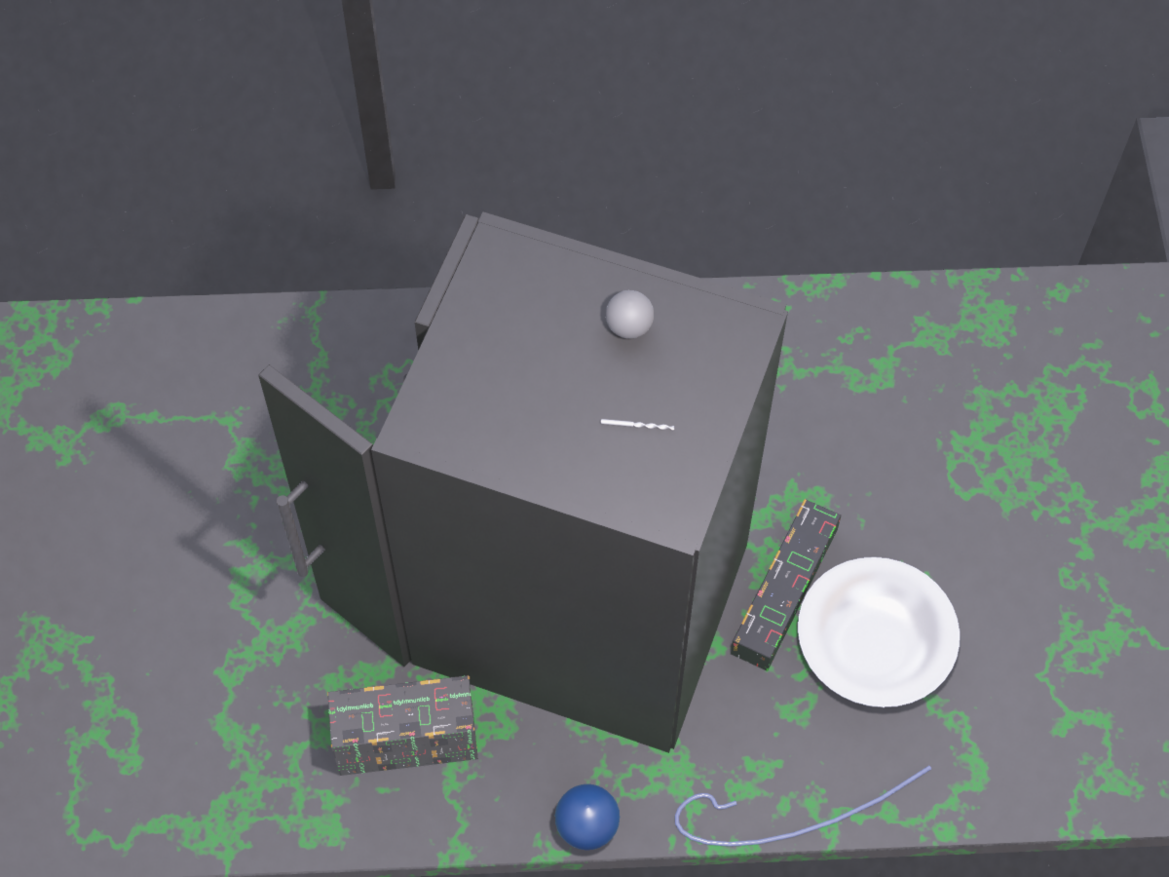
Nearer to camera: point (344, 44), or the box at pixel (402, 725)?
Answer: the box at pixel (402, 725)
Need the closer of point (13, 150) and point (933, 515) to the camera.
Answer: point (933, 515)
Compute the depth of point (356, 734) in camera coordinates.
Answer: 2.04 m
